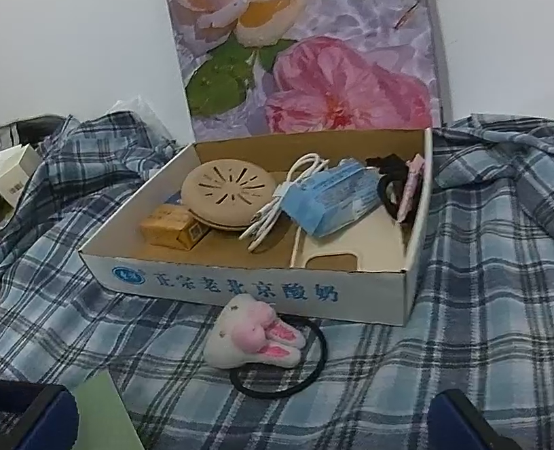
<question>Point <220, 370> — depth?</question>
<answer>About 0.217 metres.</answer>
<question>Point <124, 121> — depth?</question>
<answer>About 0.534 metres.</answer>
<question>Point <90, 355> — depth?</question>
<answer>About 0.254 metres.</answer>
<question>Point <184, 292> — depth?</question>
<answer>About 0.267 metres.</answer>
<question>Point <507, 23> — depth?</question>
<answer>About 0.345 metres.</answer>
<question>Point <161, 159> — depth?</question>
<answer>About 0.468 metres.</answer>
